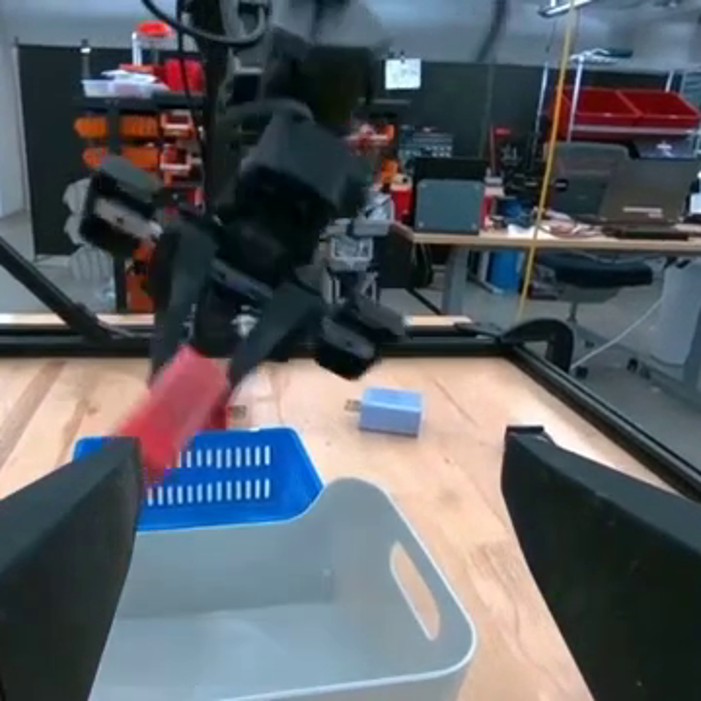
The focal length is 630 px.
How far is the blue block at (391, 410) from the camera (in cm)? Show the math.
True size ≈ 5.4 cm
Edges: (360, 407), (422, 414)
Apparent size = √((422 - 360)² + (414 - 407)²) = 62 px
Distance from the camera = focal length · true size / apparent size = 630 · 5.4 / 62 = 54.9 cm
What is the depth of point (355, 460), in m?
0.52
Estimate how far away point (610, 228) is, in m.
2.54
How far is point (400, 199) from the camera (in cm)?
236.4
